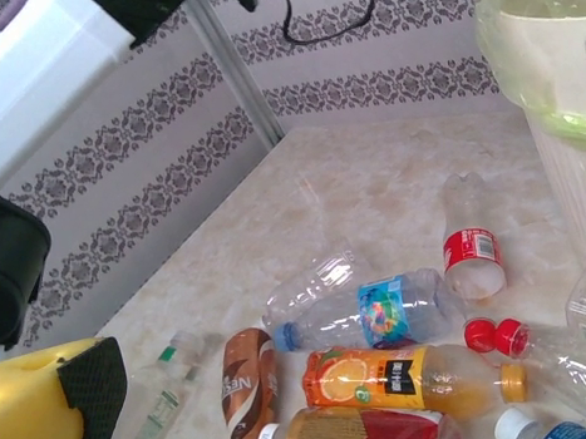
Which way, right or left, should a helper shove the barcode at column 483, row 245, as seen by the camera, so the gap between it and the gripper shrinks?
left

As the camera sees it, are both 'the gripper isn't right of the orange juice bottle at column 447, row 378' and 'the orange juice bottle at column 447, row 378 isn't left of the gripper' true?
yes

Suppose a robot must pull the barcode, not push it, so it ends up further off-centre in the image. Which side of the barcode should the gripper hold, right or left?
right

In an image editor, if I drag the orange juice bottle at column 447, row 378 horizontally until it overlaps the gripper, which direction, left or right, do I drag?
left

